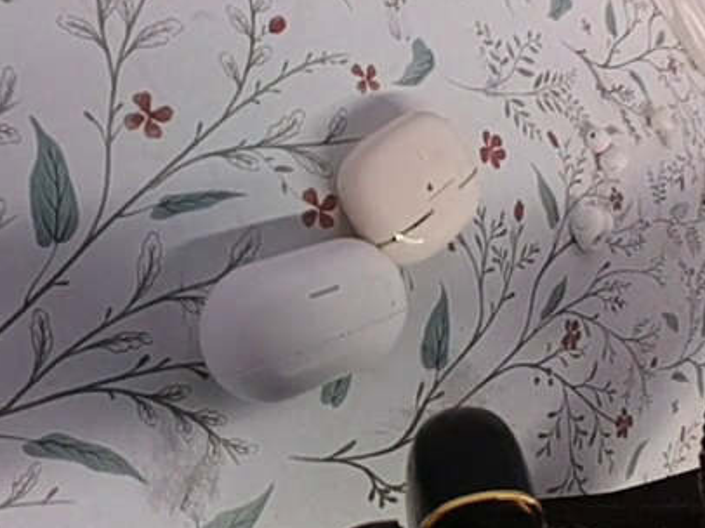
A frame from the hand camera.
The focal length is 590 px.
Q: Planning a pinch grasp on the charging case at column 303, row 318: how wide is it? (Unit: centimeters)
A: 3.8 cm, roughly.
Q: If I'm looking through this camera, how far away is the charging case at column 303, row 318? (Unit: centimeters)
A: It's 15.8 cm away.
